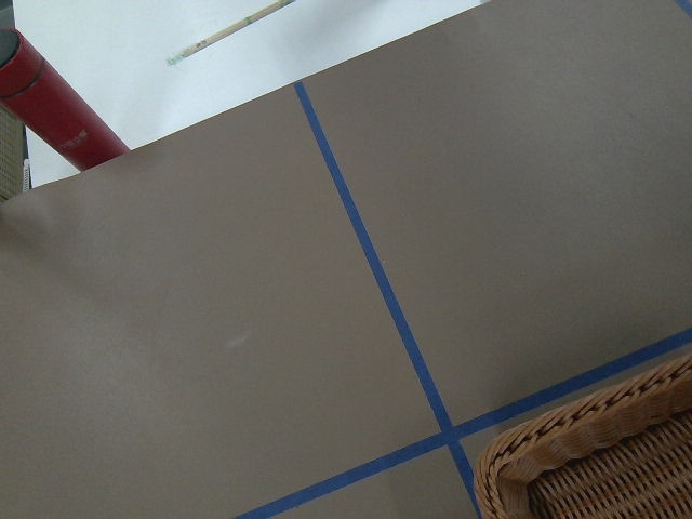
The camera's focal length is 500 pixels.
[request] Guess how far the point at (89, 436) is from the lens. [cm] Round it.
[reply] ~45 centimeters
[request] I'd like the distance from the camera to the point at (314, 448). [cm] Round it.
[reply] ~41 centimeters
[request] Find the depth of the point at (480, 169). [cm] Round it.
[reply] ~48 centimeters
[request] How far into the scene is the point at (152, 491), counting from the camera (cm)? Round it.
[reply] ~42 centimeters
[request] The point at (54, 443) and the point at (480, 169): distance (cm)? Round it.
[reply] ~47 centimeters
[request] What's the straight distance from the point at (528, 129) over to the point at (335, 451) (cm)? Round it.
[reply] ~35 centimeters
